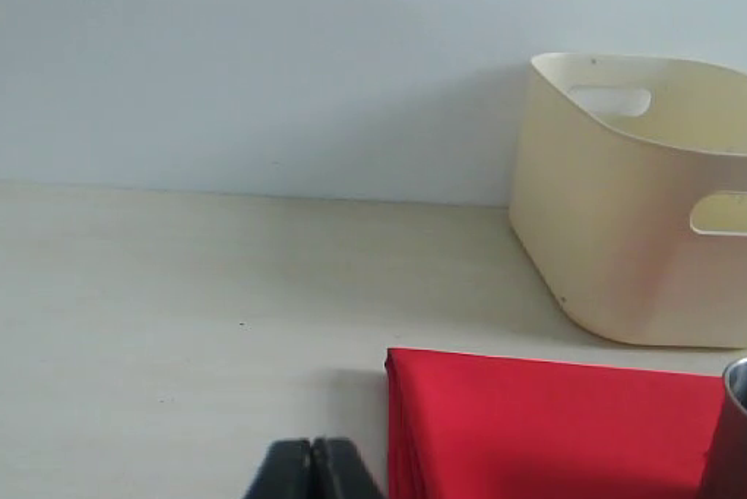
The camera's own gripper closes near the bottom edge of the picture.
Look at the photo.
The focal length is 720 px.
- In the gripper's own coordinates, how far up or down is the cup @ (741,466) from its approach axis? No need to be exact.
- down: 4 in
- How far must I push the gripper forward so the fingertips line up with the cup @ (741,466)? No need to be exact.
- 6 in
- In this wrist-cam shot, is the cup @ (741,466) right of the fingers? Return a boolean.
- true
